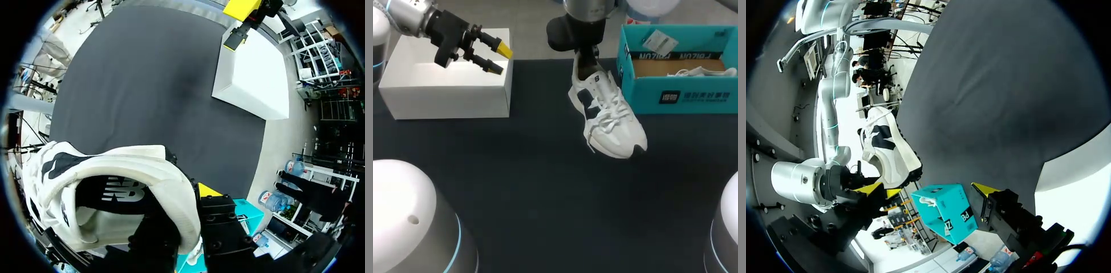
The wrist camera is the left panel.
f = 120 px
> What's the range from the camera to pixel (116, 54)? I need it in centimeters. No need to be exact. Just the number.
30
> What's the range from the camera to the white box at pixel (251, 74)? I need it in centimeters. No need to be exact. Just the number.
30
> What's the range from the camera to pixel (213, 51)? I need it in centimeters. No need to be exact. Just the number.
41
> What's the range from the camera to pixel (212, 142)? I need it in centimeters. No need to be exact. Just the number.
43
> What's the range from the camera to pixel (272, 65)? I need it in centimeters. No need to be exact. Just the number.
33
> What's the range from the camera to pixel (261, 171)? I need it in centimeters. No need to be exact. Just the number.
153
